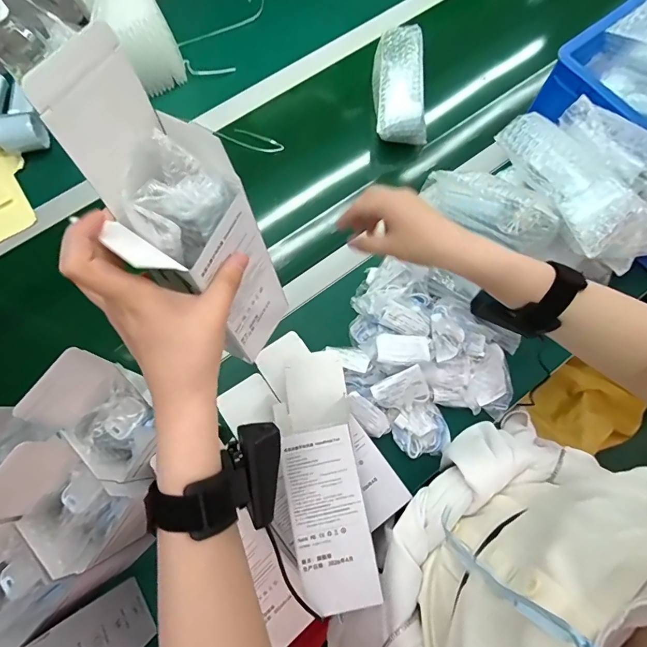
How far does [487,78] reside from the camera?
1287 mm

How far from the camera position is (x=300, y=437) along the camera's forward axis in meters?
0.387

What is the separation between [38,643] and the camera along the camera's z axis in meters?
0.327

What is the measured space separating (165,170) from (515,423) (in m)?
0.568

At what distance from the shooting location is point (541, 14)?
1.146 metres

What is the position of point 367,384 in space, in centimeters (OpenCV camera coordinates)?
(6.0, 8.3, 54.4)

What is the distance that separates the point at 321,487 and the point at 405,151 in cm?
57.7

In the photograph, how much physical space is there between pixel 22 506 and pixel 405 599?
35.5cm

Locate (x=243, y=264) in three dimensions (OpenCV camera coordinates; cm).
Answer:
(-5.5, -4.0, 27.2)

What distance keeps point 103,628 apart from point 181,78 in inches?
31.42

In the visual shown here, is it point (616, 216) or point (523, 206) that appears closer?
point (616, 216)

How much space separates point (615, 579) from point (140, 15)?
81.9 centimetres

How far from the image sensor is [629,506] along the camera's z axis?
0.219 metres

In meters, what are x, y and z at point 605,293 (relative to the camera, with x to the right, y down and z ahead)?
(0.247, -0.026, 0.348)

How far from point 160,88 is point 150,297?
63.5 centimetres

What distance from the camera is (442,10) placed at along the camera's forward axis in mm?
1158

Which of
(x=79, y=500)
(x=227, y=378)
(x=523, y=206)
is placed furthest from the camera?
(x=227, y=378)

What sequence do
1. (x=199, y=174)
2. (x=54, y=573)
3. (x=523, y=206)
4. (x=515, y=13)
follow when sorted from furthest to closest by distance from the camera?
(x=515, y=13), (x=523, y=206), (x=54, y=573), (x=199, y=174)

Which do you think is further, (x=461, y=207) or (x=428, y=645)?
(x=461, y=207)

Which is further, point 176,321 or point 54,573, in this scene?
point 54,573

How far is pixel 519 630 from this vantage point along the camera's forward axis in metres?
0.210

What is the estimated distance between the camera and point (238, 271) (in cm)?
26.7

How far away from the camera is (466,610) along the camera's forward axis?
25.1cm
